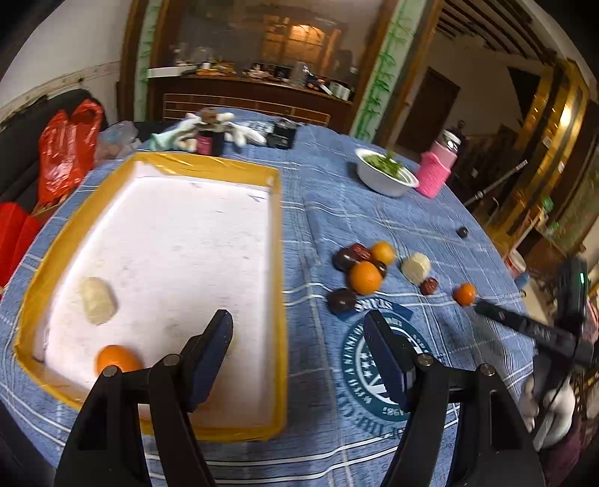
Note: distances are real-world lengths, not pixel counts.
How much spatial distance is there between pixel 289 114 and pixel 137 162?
105.0 centimetres

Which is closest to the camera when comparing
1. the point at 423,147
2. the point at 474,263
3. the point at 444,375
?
the point at 444,375

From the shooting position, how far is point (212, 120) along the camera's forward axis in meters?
0.34

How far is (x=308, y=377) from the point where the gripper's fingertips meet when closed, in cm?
7.0

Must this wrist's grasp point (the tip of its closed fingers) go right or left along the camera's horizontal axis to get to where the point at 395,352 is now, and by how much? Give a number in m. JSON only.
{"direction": "right", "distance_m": 0.038}

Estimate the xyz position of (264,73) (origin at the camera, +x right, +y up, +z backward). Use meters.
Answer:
(-0.200, 1.046, -1.047)

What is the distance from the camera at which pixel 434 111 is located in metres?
3.55

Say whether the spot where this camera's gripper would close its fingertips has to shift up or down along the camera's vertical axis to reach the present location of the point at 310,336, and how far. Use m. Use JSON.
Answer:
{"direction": "down", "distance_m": 0.038}

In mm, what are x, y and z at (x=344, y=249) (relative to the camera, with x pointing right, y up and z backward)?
(52, 3, -257)

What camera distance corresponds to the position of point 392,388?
0.07 meters

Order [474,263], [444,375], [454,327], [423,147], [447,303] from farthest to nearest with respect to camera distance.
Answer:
[423,147]
[474,263]
[447,303]
[454,327]
[444,375]

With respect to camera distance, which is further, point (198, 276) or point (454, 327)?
point (454, 327)

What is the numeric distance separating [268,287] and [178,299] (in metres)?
0.09

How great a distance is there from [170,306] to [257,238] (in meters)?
0.13

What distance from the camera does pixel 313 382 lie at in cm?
15.7

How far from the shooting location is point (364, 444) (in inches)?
5.13

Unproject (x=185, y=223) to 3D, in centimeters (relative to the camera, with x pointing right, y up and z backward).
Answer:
(-13.5, 3.4, -25.1)

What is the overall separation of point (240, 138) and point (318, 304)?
0.34 metres

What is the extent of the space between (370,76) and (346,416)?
1420mm

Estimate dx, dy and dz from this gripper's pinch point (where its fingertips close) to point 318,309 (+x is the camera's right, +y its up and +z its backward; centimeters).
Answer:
(1.9, -1.8, -7.9)

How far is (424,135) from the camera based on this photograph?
3.94 m

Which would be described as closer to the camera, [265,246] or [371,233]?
[265,246]

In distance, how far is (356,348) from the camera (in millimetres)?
200

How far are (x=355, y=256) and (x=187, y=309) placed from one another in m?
0.19

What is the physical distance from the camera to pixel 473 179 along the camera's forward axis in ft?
8.56

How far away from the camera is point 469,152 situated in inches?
97.52

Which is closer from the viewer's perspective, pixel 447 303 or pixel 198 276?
pixel 198 276
